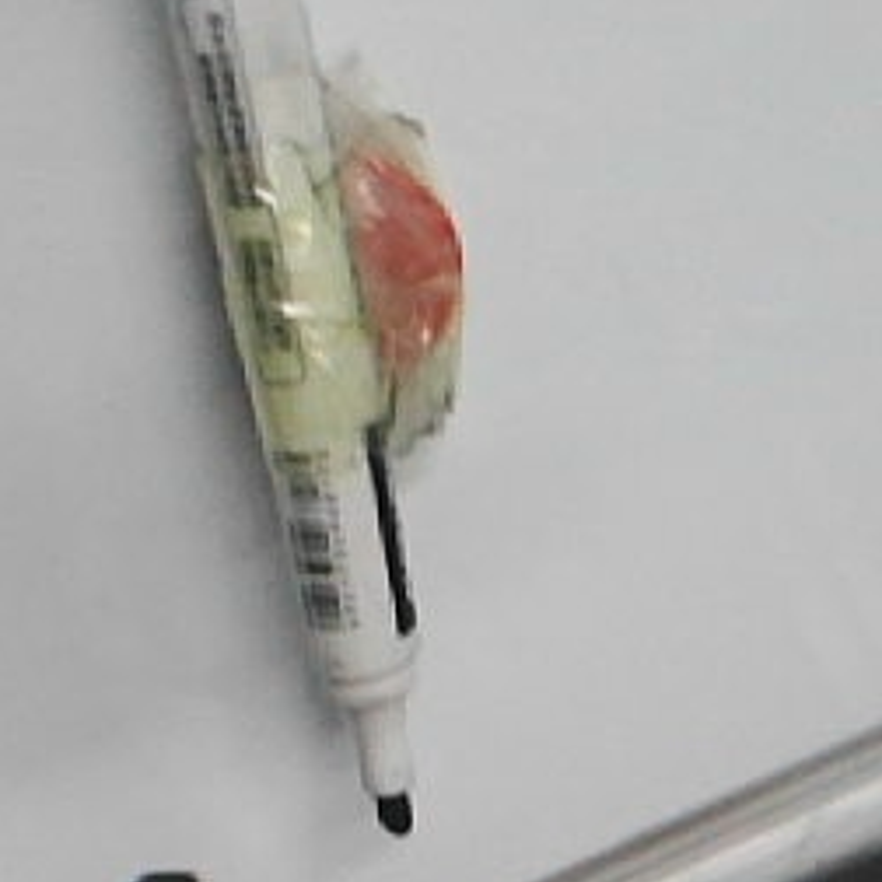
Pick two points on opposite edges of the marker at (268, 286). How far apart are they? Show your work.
Physical size ≈ 1.5 cm
Edges: (224, 296), (350, 268)
Size in the image = √((350 − 224)² + (296 − 268)²) = 129 px
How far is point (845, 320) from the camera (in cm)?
24.6
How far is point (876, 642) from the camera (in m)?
0.269
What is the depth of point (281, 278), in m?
0.195
